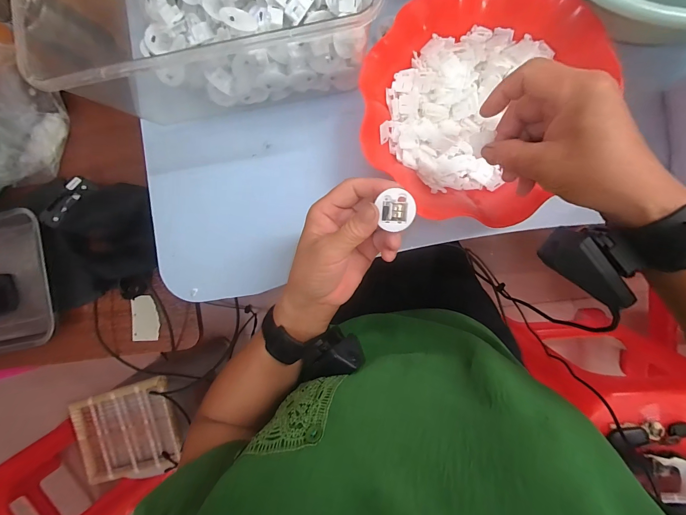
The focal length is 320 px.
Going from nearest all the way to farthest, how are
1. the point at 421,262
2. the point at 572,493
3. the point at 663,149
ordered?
1. the point at 572,493
2. the point at 663,149
3. the point at 421,262

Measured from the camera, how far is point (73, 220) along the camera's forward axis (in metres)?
0.52

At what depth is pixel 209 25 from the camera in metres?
0.32

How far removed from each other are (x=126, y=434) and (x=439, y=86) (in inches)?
40.44

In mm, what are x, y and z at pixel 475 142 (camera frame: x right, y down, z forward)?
(110, -95, 266)

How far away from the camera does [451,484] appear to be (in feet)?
0.69

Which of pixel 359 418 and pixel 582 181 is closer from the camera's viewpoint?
pixel 582 181

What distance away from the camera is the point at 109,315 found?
0.60m

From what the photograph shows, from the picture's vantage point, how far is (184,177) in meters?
0.40

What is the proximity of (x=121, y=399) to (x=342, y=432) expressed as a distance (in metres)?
0.88

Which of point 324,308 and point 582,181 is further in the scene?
point 324,308

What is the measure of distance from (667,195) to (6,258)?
3.158 ft

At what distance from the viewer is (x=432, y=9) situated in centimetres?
31.2

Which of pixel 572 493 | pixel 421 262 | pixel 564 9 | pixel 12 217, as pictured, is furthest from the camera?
pixel 12 217

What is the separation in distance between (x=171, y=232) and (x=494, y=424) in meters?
0.40

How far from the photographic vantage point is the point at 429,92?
33.6 centimetres

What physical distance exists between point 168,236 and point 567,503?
0.45 metres

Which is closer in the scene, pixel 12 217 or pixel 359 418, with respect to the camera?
pixel 359 418

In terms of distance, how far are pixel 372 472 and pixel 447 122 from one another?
324mm

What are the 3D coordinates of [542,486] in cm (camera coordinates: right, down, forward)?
(12.2, 14.0, 19.6)

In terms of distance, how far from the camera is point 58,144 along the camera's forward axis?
621 mm

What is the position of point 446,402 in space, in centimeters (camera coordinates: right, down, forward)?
(8.7, 12.1, 26.9)

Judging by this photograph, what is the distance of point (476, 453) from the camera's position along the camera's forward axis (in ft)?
0.74
